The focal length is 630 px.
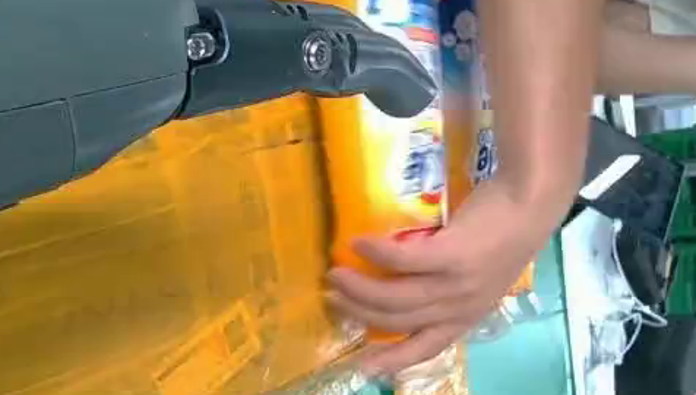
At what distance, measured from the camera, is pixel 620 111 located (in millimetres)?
1154

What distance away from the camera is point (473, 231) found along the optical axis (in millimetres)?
402

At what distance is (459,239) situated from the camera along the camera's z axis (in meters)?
0.398

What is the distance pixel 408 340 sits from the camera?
0.427 meters

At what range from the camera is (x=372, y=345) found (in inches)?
17.41

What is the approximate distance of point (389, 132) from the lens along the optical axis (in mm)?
396

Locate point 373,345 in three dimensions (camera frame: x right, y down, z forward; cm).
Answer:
(1.7, 10.5, 44.2)

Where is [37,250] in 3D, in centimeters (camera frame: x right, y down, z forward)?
(-13.4, 2.2, 25.4)

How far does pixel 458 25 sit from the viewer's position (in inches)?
18.23

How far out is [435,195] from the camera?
41.6cm

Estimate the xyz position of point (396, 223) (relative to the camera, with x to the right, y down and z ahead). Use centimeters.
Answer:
(3.0, 1.7, 40.3)

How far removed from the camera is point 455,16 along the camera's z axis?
46.4cm
